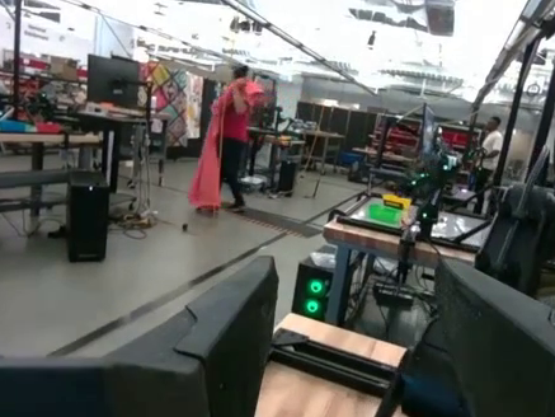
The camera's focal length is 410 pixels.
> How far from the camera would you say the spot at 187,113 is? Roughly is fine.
~623 centimetres
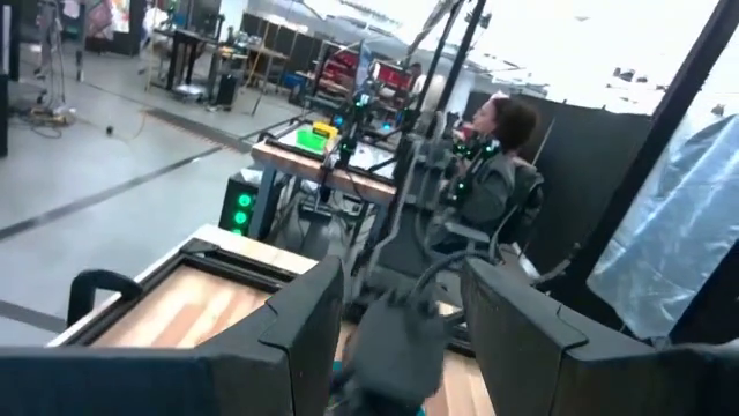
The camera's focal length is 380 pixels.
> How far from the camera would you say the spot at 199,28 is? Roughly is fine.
~522 centimetres
